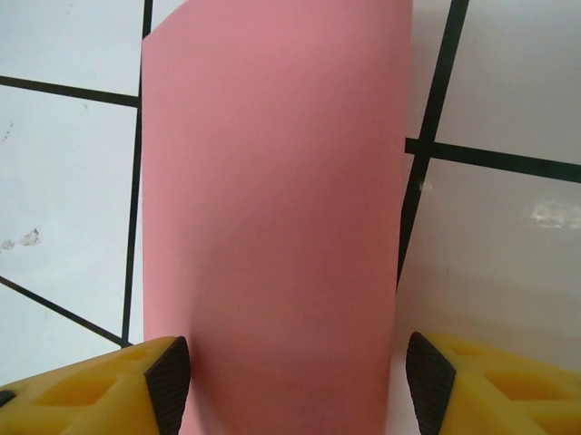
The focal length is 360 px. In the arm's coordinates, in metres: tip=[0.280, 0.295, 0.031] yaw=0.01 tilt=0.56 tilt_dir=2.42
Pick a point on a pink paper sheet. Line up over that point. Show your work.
Pink paper sheet: pixel (275, 99)
Where the gripper would land: (298, 353)
Offset right in the picture ≈ -0.003 m
Offset up in the picture ≈ 0.064 m
Picture right, in the arm's axes = (cos(yaw), sin(yaw)) = (cos(0.01), sin(0.01)) = (1.000, 0.010)
Picture up, in the arm's axes = (-sin(yaw), cos(yaw)) = (-0.010, 1.000)
Move = offset right × picture right + offset up × picture up = -0.003 × (1.000, 0.010) + 0.064 × (-0.010, 1.000) = (-0.004, 0.064) m
New position = tip + move = (0.280, 0.295) + (-0.004, 0.064) = (0.276, 0.359) m
Distance to move = √((-0.004)² + 0.064²) = 0.064 m
Already lined up (within 0.02 m)? 0.064 ≥ 0.02, so no
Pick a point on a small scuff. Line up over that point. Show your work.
Small scuff: pixel (31, 239)
Where the gripper would land: (298, 353)
Offset right in the picture ≈ -0.149 m
Offset up in the picture ≈ 0.020 m
Picture right, in the arm's axes = (cos(yaw), sin(yaw)) = (cos(0.01), sin(0.01)) = (1.000, 0.010)
Picture up, in the arm's axes = (-sin(yaw), cos(yaw)) = (-0.010, 1.000)
Move = offset right × picture right + offset up × picture up = -0.149 × (1.000, 0.010) + 0.020 × (-0.010, 1.000) = (-0.149, 0.019) m
New position = tip + move = (0.280, 0.295) + (-0.149, 0.019) = (0.131, 0.314) m
Distance to move = √((-0.149)² + 0.019²) = 0.150 m
Already lined up (within 0.02 m)? 0.150 ≥ 0.02, so no
